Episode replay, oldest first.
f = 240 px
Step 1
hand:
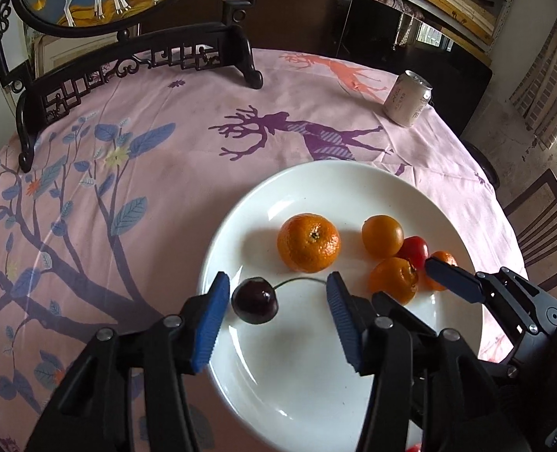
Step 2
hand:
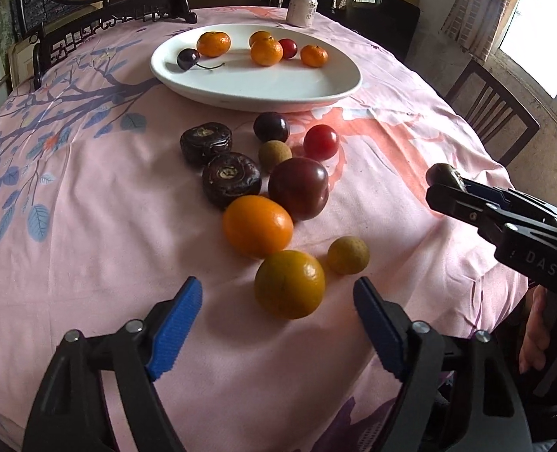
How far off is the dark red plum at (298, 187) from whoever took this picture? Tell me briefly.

I'd say 0.135 m.

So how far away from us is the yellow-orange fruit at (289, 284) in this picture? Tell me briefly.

Around 0.107 m.

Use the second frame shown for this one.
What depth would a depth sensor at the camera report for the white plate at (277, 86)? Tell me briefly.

The depth is 0.231 m.

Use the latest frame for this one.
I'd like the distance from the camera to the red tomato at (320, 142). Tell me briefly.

Maybe 0.175 m.

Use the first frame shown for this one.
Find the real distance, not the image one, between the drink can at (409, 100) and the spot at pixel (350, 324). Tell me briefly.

About 0.368 m, straight-line.

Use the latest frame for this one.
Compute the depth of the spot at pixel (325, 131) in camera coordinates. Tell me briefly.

Looks like 0.176 m.

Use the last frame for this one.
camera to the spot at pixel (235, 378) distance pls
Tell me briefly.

0.103 m or so.

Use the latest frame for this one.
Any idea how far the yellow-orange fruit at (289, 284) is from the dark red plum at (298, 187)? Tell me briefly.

That's roughly 0.057 m.

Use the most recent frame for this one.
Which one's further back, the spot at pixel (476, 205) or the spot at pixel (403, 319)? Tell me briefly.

The spot at pixel (476, 205).

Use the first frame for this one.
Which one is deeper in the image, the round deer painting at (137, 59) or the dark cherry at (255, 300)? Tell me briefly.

Farther: the round deer painting

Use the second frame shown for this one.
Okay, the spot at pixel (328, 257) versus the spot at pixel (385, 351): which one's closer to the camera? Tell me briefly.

It looks like the spot at pixel (385, 351) is nearer.

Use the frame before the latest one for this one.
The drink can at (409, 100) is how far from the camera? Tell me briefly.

I'd estimate 0.299 m.

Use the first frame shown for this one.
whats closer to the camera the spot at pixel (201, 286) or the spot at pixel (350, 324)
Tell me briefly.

Pretty sure it's the spot at pixel (350, 324).

